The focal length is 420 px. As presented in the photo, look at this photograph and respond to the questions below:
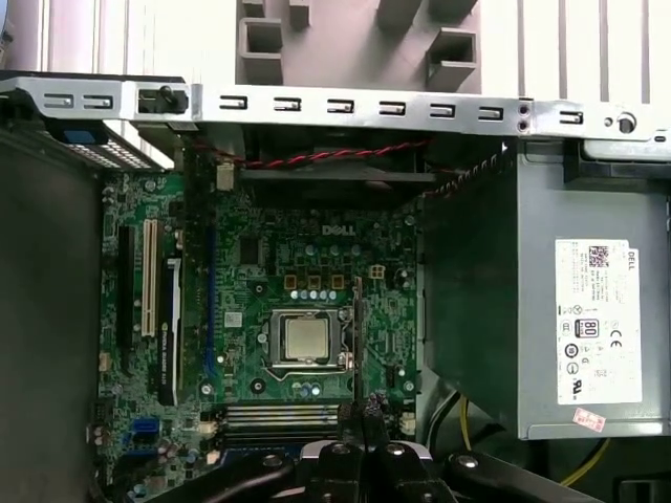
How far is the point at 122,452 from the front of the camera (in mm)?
308

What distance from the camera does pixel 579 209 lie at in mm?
198

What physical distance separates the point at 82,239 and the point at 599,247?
0.320 metres

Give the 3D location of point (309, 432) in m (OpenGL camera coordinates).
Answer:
(-0.019, -0.136, -0.321)

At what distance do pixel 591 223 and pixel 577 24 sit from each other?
0.269 metres

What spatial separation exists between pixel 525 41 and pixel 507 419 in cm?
32.2

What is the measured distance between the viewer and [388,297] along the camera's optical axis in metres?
0.333

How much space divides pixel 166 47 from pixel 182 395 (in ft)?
0.894

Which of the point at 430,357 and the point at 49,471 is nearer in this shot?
the point at 49,471

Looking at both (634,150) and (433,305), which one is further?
(433,305)

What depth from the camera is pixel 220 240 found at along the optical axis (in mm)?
323

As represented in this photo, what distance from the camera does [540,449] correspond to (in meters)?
0.342

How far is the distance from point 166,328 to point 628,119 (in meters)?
0.265

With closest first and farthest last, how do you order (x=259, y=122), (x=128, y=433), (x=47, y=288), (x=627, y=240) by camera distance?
(x=259, y=122) → (x=627, y=240) → (x=47, y=288) → (x=128, y=433)

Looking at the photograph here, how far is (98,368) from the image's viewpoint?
1.026 feet

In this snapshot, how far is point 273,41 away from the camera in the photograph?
1.038 ft

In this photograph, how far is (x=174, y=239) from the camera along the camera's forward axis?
1.032 feet

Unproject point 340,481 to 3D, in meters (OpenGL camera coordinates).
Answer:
(0.001, -0.051, -0.094)

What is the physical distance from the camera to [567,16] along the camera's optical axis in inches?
14.33

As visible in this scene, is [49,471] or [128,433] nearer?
[49,471]

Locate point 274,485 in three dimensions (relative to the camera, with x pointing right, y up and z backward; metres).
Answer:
(-0.014, -0.054, -0.097)

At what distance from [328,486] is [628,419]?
0.585ft

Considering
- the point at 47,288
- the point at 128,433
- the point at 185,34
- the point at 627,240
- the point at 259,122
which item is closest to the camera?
the point at 259,122
